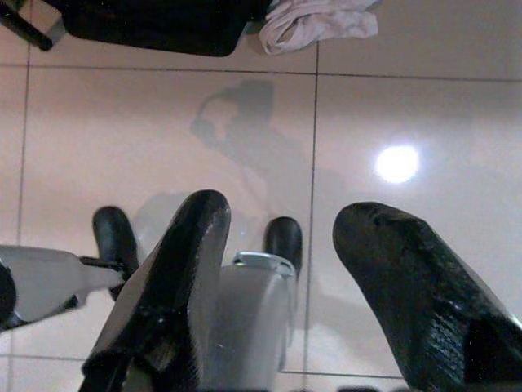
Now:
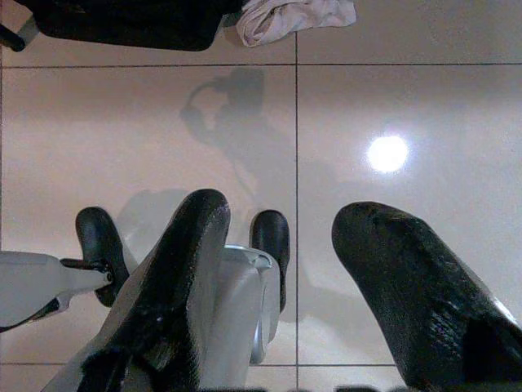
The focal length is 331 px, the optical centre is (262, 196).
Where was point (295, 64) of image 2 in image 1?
[315, 74]
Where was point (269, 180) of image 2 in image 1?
[284, 186]
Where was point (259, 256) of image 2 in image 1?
[281, 263]
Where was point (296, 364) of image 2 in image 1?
[306, 372]
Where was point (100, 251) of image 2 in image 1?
[116, 250]
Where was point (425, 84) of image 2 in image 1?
[442, 98]
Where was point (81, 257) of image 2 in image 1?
[97, 255]
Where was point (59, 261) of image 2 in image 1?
[77, 259]
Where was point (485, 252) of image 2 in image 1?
[497, 267]
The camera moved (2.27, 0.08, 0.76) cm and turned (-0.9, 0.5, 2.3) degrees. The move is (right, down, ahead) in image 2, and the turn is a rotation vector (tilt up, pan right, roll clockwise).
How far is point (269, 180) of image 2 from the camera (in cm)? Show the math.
Match in image 1: (284, 186)
Lens distortion: small
With the camera's turn undone = (284, 186) rotated by (0.9, -0.5, -2.3) degrees = (281, 180)
Disparity in x = 281 − 269 = 12 px
Pixels from centre = 281 − 262 = 19 px
Depth = (focal length × move right − pixels from centre × move ahead) / disparity = (331 × 2.27 − 19 × 0.76) / 12 = (751.37 − 14.44) / 12 = 736.93 / 12 = 61.4 cm
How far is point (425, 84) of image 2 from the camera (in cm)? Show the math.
Match in image 1: (442, 98)
Lens distortion: small
With the camera's turn undone = (442, 98) rotated by (0.9, -0.5, -2.3) degrees = (435, 86)
Disparity in x = 435 − 425 = 10 px
Pixels from centre = 435 − 262 = 173 px
Depth = (focal length × move right − pixels from centre × move ahead) / disparity = (331 × 2.27 − 173 × 0.76) / 10 = (751.37 − 131.48) / 10 = 619.89 / 10 = 62.0 cm
